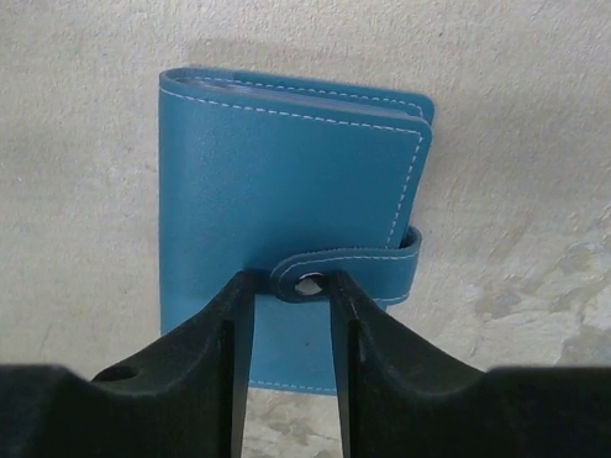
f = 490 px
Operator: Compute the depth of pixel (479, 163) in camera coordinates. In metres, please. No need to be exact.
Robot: Approximately 0.15m
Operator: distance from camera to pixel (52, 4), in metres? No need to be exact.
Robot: Approximately 0.13m
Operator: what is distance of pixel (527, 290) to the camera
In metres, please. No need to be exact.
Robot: Approximately 0.17m
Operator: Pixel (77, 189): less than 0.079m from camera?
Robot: No
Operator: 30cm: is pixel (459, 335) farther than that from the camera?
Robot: No
